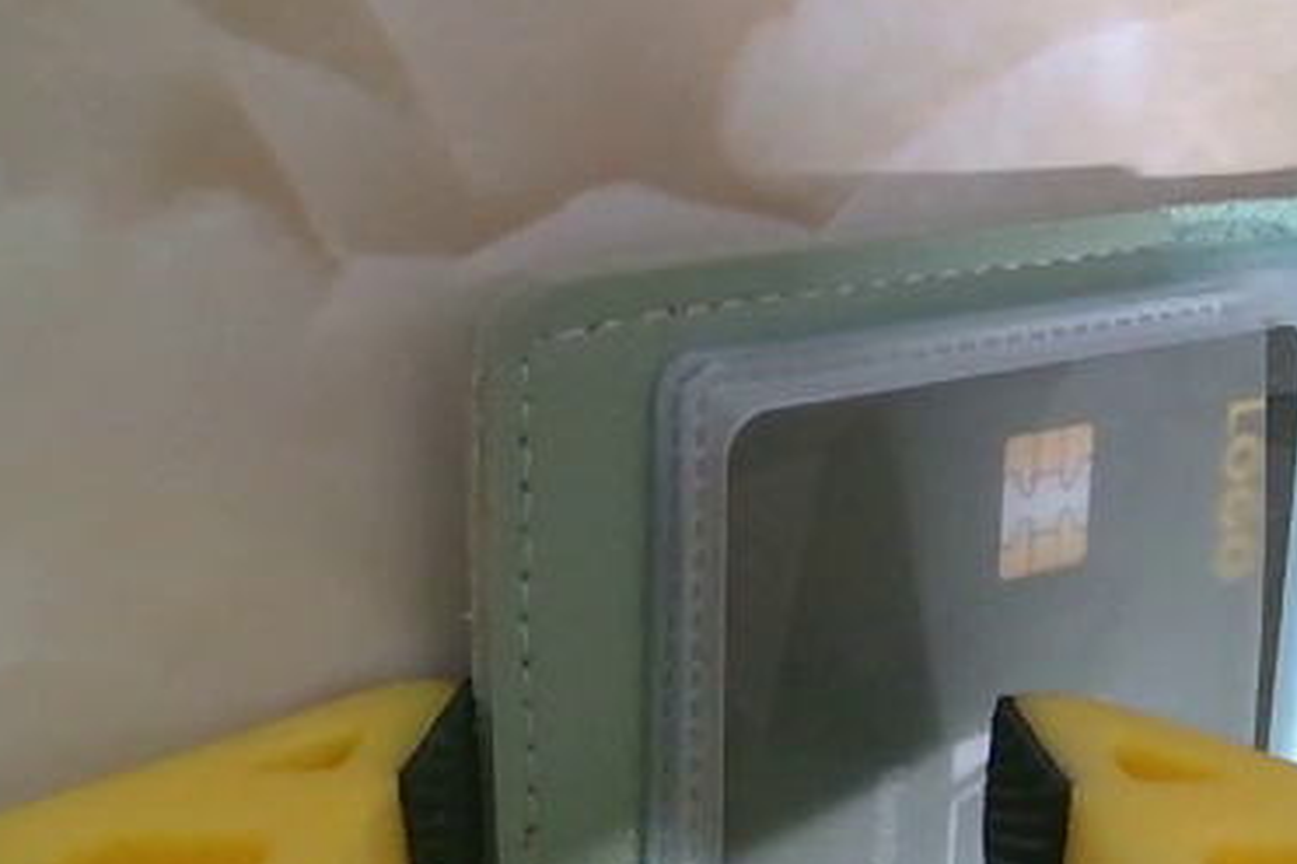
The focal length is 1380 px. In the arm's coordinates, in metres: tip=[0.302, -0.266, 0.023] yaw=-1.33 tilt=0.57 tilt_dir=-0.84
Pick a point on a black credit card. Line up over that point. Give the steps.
Black credit card: pixel (949, 547)
Going straight down, the gripper lands at: (732, 747)
Gap right in the picture ≈ 0.017 m
Gap up in the picture ≈ 0.012 m
Picture right, in the arm's axes = (cos(yaw), sin(yaw)) = (cos(-1.33), sin(-1.33)) = (0.238, -0.971)
Picture up, in the arm's axes = (-sin(yaw), cos(yaw)) = (0.971, 0.238)
Move = gap right · picture right + gap up · picture up = 0.017 · (0.238, -0.971) + 0.012 · (0.971, 0.238) = (0.016, -0.014) m
New position = tip + move = (0.302, -0.266) + (0.016, -0.014) = (0.318, -0.280) m
Length of the move = √(0.016² + (-0.014)²) = 0.021 m
Lined up before moving (within 0.02 m)? 0.021 ≥ 0.02, so no
